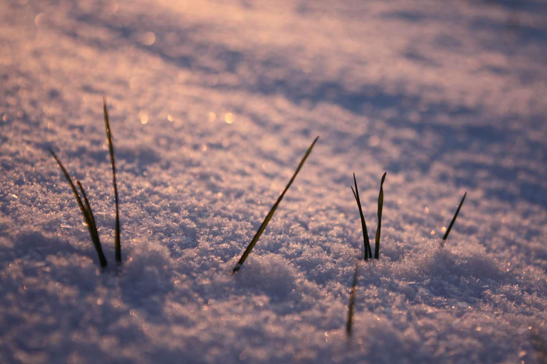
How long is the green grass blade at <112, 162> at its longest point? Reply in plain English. 6.1 centimetres.
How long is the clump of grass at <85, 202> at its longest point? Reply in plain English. 6.2 centimetres, roughly.
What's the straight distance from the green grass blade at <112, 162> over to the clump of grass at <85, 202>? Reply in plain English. That's roughly 1.8 centimetres.
